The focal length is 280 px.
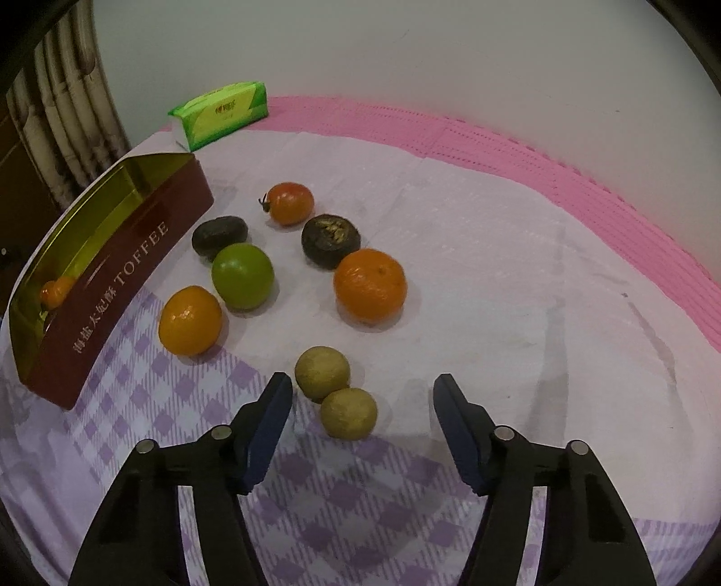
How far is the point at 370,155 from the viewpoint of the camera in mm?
249

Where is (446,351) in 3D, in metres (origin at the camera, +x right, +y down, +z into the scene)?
(0.045, 0.025, 0.143)

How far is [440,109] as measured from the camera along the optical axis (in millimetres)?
315

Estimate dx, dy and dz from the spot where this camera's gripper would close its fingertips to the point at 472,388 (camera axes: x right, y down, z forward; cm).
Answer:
(5.6, 0.7, 0.2)

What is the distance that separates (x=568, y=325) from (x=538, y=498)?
110 millimetres

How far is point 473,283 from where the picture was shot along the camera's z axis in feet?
0.546

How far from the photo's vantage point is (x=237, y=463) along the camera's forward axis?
0.066 meters

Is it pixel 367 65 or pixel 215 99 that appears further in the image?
pixel 367 65

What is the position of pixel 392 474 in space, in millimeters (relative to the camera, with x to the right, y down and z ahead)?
(14, 78, 110)

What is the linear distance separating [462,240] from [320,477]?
17.2 centimetres

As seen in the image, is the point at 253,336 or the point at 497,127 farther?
the point at 497,127

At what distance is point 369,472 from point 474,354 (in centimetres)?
8.2

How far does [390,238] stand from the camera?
0.187 metres

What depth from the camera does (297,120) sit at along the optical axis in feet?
1.031

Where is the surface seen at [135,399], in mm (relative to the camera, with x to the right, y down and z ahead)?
(-139, 58, 122)

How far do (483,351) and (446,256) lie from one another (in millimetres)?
69

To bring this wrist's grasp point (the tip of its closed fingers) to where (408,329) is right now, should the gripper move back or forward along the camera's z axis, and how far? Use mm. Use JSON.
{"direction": "forward", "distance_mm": 21}

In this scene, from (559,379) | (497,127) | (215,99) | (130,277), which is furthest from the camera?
(497,127)

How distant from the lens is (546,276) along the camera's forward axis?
0.555 ft

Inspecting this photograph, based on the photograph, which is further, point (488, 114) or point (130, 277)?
point (488, 114)

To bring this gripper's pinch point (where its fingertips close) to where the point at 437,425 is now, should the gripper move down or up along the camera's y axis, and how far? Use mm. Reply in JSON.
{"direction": "down", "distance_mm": 22}

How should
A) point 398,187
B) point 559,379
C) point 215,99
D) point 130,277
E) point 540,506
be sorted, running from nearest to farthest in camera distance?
point 540,506 < point 559,379 < point 130,277 < point 398,187 < point 215,99

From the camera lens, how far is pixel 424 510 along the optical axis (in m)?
0.100

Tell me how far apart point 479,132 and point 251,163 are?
11.21 inches

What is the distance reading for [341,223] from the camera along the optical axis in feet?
0.544

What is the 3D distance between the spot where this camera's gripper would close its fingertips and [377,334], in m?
0.029

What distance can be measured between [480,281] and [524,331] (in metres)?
0.043
